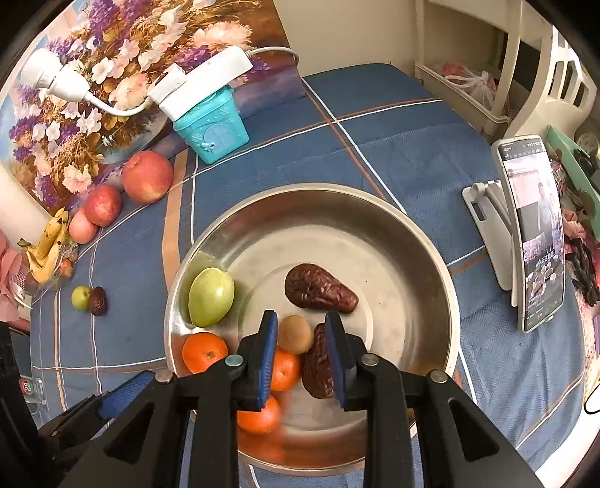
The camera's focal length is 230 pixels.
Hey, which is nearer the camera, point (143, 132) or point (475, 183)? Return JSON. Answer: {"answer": "point (475, 183)"}
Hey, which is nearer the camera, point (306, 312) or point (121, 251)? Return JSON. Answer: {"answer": "point (306, 312)"}
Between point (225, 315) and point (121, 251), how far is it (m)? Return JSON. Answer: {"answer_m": 0.209}
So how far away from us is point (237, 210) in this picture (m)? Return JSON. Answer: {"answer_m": 0.191}
